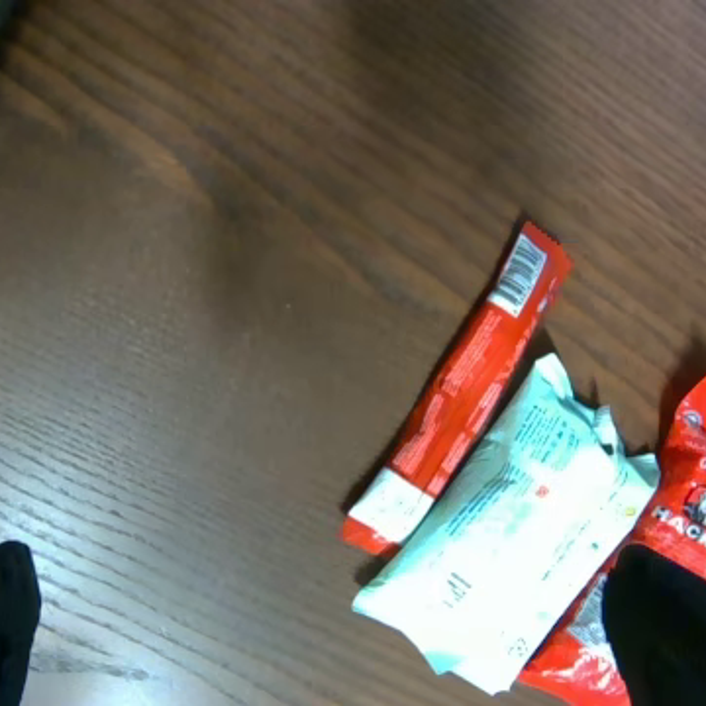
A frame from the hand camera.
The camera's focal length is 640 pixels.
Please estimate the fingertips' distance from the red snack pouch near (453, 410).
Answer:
approx. 18.3 cm
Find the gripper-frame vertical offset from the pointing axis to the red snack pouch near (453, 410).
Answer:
6.7 cm down
